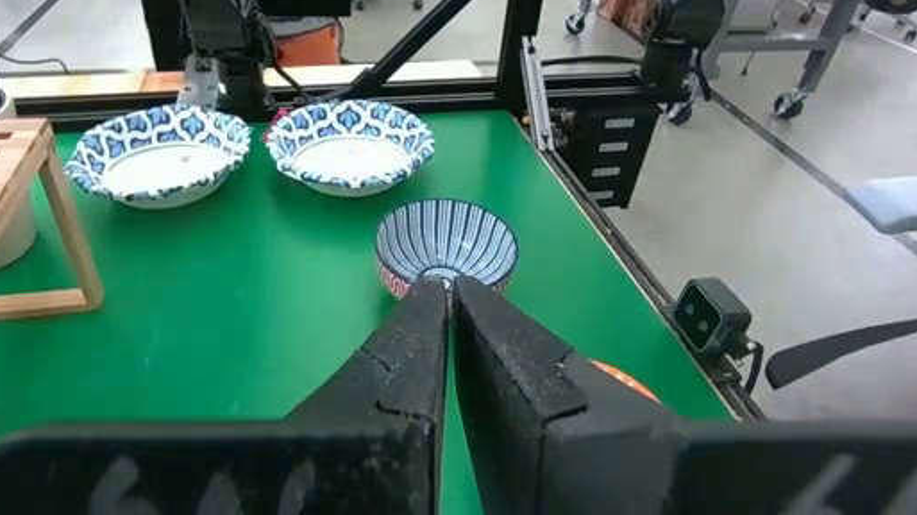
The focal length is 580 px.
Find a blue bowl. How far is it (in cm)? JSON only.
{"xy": [440, 236], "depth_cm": 52.2}
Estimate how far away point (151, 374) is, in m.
0.42
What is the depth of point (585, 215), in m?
0.62
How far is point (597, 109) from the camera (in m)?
0.84
